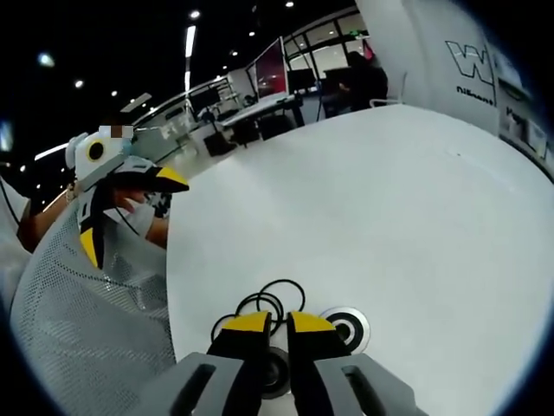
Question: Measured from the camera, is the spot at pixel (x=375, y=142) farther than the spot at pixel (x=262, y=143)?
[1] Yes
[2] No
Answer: 2

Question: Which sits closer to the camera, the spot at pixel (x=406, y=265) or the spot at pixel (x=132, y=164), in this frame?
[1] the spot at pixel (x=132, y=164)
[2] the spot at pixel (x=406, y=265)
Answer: 2

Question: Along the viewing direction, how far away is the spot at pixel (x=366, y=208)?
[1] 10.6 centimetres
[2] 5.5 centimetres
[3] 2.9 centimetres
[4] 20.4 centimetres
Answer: 4

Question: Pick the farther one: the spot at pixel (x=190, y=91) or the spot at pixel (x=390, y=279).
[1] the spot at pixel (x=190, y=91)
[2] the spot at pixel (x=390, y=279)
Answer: 1

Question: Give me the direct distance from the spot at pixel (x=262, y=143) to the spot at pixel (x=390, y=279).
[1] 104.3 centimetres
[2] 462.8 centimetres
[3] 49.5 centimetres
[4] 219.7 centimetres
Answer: 3

